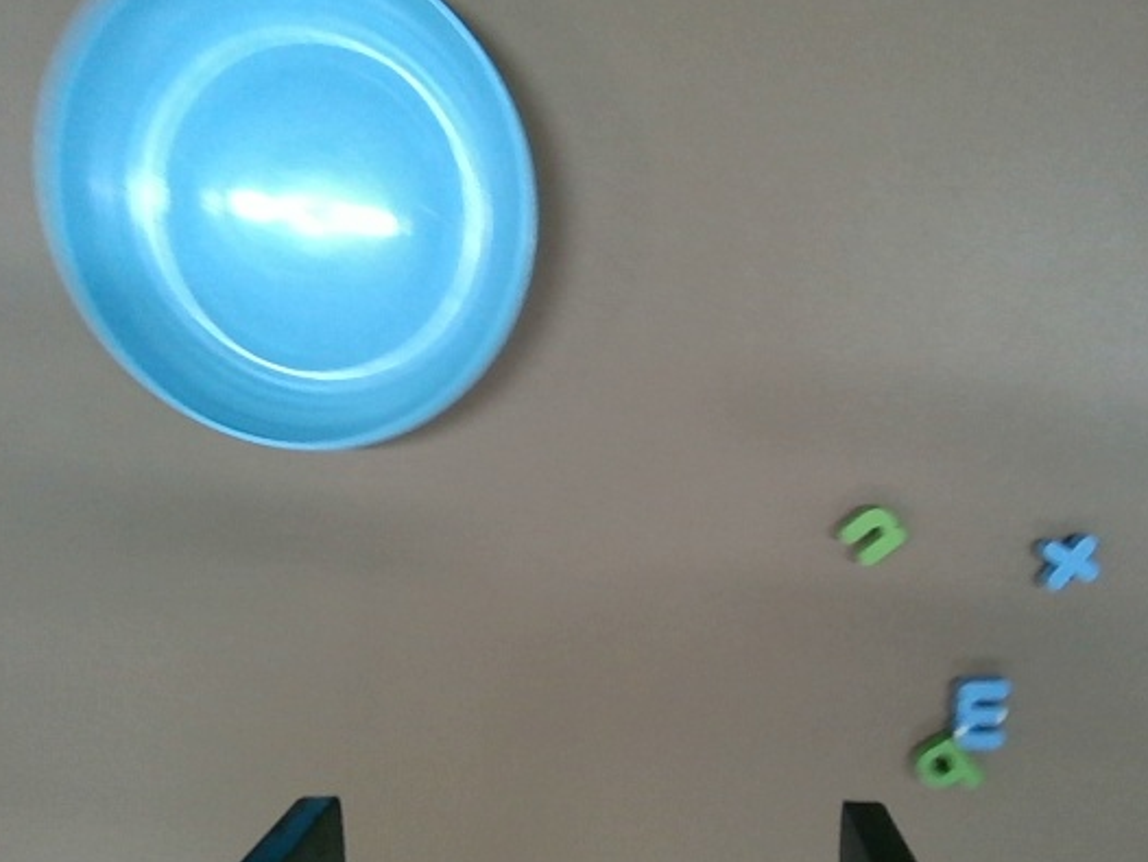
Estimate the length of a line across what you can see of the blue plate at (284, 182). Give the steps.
True size: about 20.1 cm
Edges: (44, 222), (535, 222)
Apparent size = 535 - 44 = 491 px
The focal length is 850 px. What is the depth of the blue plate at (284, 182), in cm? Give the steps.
Depth = focal length * true size / apparent size = 850 * 20.1 / 491 = 34.8 cm
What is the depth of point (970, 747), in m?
0.424
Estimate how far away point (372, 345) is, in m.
0.372
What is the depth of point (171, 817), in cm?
44.0
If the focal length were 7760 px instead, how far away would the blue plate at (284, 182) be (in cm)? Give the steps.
Depth = focal length * true size / apparent size = 7760 * 20.1 / 491 = 317.7 cm
